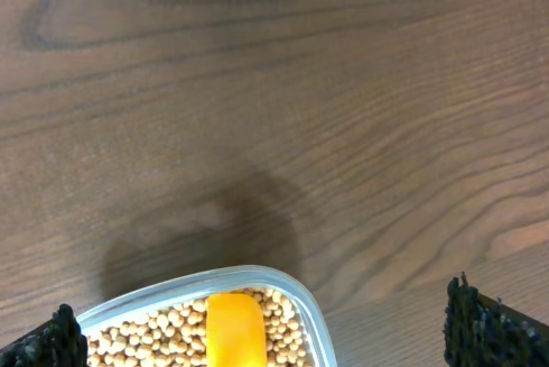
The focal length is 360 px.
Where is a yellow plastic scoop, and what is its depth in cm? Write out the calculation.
Position in the image: (235, 318)
Edge pixels: (206, 349), (266, 347)
Size in the image = √((266 - 206)² + (349 - 347)²) = 60 px
True size ≈ 3.2 cm
Distance from the camera = focal length · true size / size in the image = 360 · 3.2 / 60 = 19.2 cm
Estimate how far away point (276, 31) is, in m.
0.274
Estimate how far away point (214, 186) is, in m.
0.272
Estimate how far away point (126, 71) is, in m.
0.263
